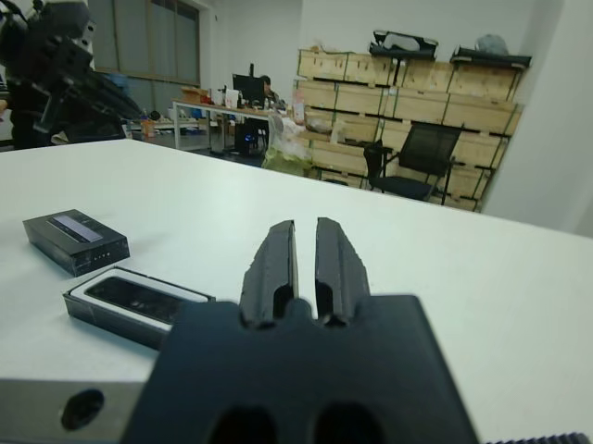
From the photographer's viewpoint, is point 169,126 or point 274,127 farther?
point 169,126

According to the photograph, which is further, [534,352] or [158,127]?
[158,127]

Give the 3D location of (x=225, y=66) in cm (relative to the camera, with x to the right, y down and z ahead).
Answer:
(-126.8, -269.8, 431.3)

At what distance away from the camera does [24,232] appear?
1.038ft

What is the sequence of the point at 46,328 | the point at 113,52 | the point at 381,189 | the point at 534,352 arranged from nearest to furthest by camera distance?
the point at 46,328, the point at 534,352, the point at 381,189, the point at 113,52

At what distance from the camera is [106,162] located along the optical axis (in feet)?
2.034

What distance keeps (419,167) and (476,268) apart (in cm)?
220.2

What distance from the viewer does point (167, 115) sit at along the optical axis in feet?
14.420

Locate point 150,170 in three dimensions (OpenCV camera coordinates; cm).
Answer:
(-34.1, -14.7, 60.2)

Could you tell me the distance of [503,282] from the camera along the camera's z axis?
13.70 inches

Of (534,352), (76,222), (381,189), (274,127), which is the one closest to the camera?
(534,352)

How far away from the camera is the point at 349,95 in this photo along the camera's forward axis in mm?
2784

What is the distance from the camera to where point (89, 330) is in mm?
205

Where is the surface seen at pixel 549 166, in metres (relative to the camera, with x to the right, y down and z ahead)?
(1.764, -0.518, 1.962)

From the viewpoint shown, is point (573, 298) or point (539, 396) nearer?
point (539, 396)

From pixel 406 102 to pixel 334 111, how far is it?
28.24 inches

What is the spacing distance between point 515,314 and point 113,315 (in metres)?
0.376

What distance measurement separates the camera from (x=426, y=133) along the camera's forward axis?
7.542 ft

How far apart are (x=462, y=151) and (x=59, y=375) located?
2.935 meters

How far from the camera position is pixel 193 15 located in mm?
4275

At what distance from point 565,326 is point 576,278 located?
15.3 centimetres

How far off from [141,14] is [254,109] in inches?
81.84

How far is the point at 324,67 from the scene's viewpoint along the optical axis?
110.08 inches
